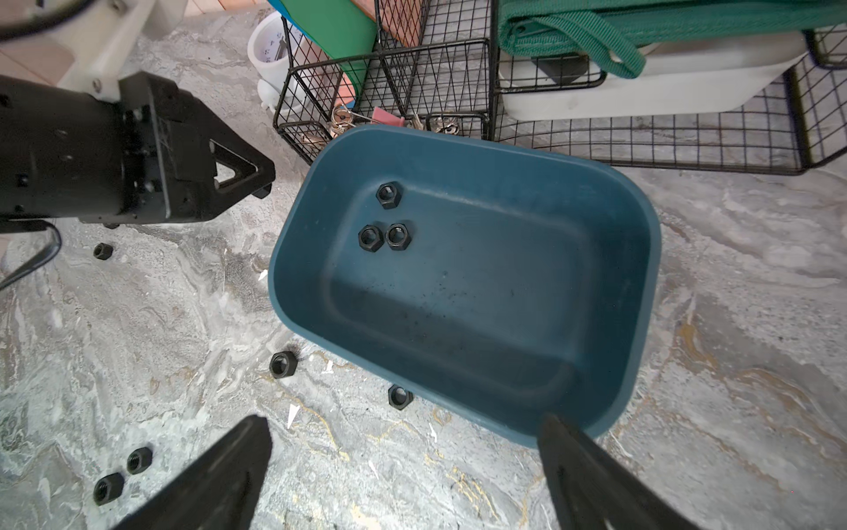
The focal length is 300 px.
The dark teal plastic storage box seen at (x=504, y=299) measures 0.17 metres across.
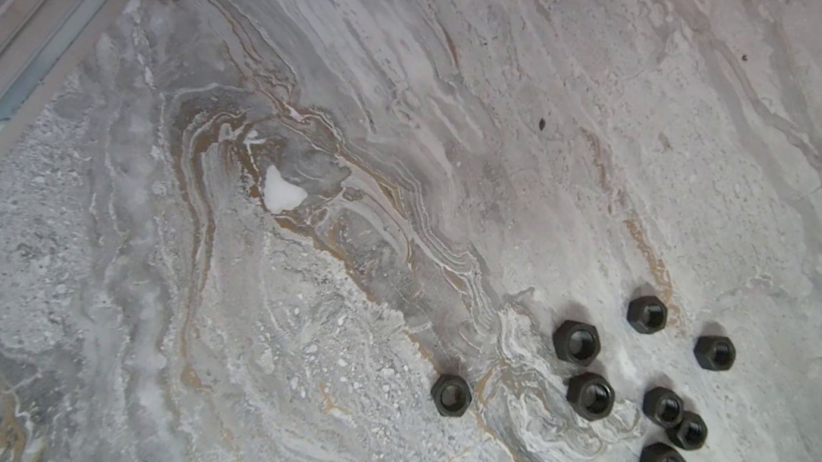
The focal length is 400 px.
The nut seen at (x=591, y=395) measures 0.02 metres across.
